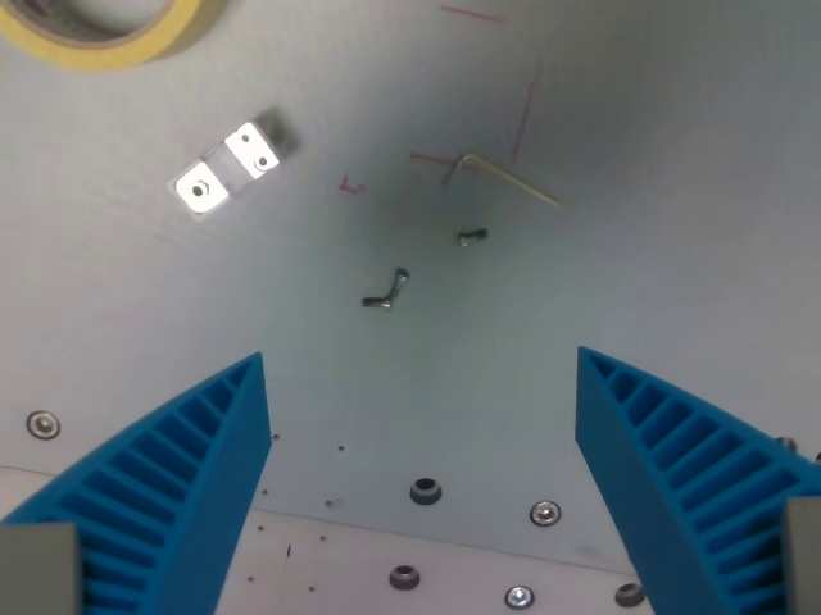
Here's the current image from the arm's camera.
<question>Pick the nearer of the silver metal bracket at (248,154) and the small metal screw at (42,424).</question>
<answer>silver metal bracket</answer>
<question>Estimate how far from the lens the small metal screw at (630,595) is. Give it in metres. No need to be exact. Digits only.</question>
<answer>0.46</answer>
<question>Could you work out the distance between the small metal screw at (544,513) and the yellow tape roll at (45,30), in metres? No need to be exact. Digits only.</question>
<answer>0.34</answer>
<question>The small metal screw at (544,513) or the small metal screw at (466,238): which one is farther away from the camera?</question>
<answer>small metal screw at (544,513)</answer>
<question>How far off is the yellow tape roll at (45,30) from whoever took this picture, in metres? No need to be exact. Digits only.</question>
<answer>0.31</answer>
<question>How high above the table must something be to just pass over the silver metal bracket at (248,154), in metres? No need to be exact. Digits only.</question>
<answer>0.03</answer>
